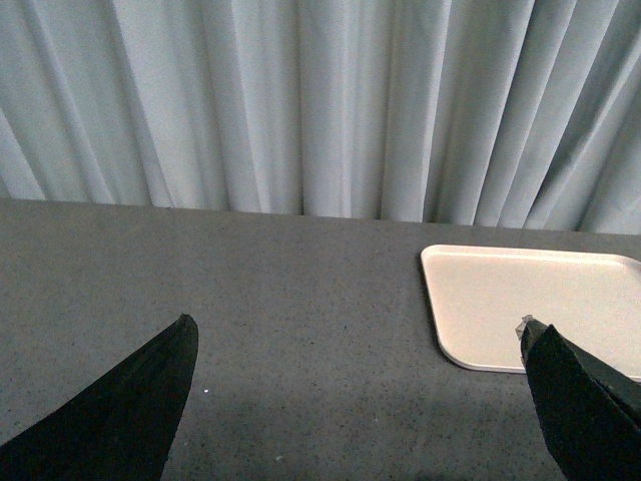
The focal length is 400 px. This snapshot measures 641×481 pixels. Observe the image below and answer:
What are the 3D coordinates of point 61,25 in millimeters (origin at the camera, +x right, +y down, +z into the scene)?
(-358, -306, 548)

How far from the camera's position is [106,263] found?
0.56 m

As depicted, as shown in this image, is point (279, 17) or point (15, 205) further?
point (15, 205)

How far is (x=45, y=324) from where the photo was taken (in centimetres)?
44.9

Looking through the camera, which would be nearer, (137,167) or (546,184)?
(546,184)

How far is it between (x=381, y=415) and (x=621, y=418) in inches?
12.07

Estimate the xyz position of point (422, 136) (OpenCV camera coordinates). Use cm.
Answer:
(14.9, -16.0, 58.1)

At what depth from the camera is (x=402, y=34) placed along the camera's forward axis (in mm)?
521

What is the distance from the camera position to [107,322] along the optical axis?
45.3 centimetres

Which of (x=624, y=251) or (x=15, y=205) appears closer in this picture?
(x=624, y=251)

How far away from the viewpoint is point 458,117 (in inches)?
23.29

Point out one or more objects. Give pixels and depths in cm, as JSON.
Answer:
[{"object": "plate", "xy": [536, 306], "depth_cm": 48.6}]

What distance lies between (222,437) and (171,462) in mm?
42

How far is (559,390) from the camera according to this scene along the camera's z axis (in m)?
0.08

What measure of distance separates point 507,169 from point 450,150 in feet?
0.29

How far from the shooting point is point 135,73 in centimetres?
54.8

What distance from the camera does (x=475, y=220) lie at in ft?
2.19

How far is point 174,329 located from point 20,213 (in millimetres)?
782
